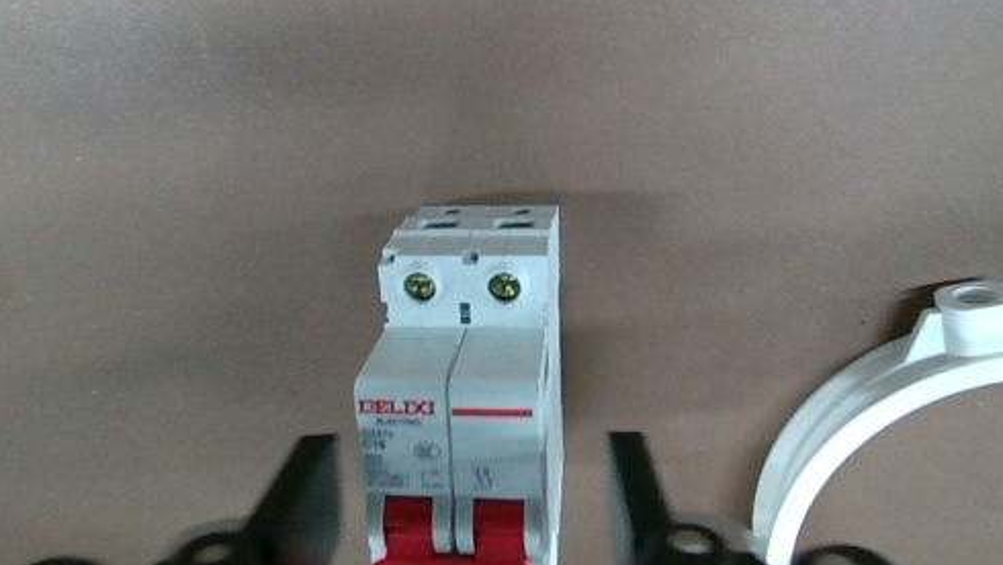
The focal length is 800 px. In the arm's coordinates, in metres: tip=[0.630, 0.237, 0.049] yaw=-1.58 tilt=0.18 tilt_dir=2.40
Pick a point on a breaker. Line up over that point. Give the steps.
Breaker: pixel (459, 404)
Spot straight below the gripper: (470, 469)
Error right in the image ≈ 0.001 m
Error up in the image ≈ 0.022 m
Image right, in the arm's axes = (cos(yaw), sin(yaw)) = (cos(-1.58), sin(-1.58)) = (-0.009, -1.000)
Image up, in the arm's axes = (-sin(yaw), cos(yaw)) = (1.000, -0.009)
Move = error right × image right + error up × image up = 0.001 × (-0.009, -1.000) + 0.022 × (1.000, -0.009) = (0.022, -0.001) m
New position = tip + move = (0.630, 0.237) + (0.022, -0.001) = (0.652, 0.236) m
Distance to move = √(0.022² + (-0.001)²) = 0.022 m
Lined up to begin with (within 0.02 m)? 0.022 ≥ 0.02, so no
